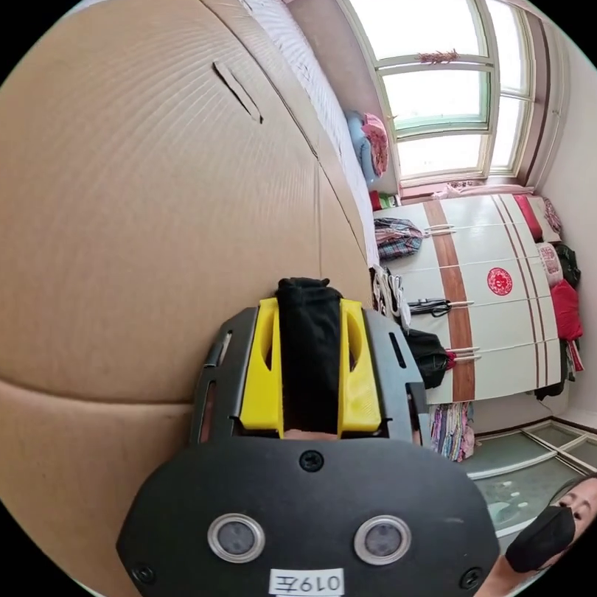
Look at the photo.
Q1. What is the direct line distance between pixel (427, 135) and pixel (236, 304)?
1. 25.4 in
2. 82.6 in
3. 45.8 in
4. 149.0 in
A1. 4

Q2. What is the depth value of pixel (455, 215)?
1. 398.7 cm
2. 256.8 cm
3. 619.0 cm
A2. 2

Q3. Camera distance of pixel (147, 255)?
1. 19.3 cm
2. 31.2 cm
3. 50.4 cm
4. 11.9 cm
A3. 4

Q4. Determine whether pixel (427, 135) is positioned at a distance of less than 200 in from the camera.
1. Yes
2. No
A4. 1

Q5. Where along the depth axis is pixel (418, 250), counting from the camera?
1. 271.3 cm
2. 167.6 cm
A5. 1

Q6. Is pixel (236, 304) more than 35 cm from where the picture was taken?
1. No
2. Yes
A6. 1

